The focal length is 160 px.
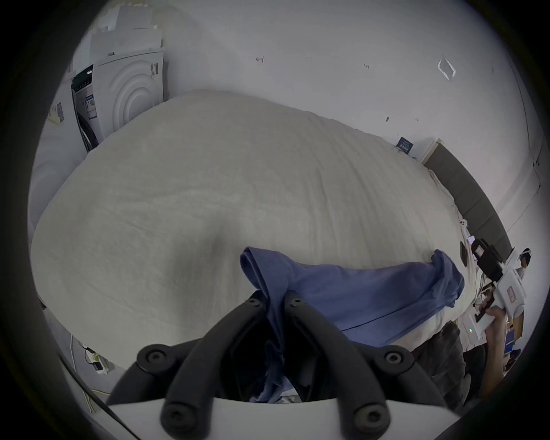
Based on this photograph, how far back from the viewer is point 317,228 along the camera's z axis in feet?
0.96

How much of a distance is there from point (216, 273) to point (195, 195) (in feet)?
0.48

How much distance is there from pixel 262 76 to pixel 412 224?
1.08 meters

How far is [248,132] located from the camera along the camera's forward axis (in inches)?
17.37

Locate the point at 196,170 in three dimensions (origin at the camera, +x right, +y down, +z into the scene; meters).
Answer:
(-0.164, -0.105, 0.302)

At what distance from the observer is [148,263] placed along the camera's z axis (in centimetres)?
18.2

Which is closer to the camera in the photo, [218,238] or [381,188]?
[218,238]

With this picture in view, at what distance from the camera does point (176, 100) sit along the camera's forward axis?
1.855ft

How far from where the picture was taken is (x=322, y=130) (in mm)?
636

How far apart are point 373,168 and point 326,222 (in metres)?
0.42

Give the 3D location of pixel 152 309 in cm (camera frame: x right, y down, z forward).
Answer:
(-16.0, 11.6, 15.1)

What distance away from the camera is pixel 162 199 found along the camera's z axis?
0.24 metres

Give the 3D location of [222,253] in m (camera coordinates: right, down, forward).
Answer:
(-0.076, 0.047, 0.223)

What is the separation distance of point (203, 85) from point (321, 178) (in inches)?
40.34

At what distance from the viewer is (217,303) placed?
18.3cm

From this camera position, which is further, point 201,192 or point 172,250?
point 201,192

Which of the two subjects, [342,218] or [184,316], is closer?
[184,316]

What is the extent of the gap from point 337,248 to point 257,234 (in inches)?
5.69

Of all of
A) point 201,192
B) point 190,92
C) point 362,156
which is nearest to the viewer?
point 201,192

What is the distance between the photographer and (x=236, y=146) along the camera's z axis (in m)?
0.38

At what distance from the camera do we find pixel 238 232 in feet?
0.81

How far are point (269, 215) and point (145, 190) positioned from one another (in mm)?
247

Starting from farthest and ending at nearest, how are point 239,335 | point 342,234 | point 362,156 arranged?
point 362,156 > point 342,234 > point 239,335
